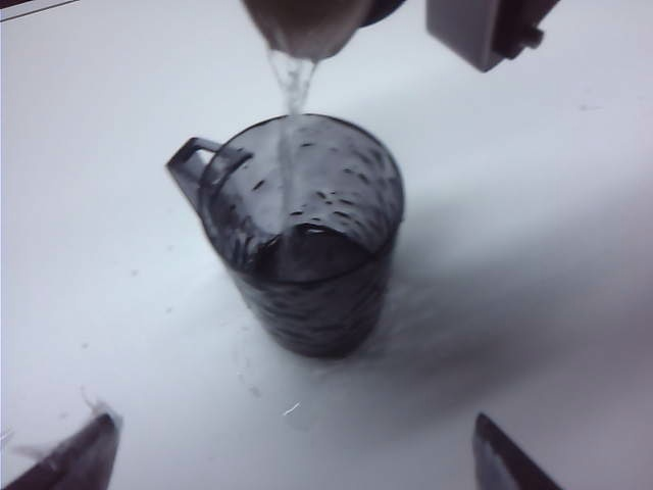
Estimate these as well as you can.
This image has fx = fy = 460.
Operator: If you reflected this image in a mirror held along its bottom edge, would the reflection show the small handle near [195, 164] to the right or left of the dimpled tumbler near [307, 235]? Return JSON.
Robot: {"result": "left"}
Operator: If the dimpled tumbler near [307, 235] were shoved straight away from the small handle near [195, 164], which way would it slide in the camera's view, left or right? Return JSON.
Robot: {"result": "right"}
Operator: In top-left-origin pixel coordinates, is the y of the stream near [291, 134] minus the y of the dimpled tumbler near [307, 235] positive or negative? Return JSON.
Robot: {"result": "negative"}
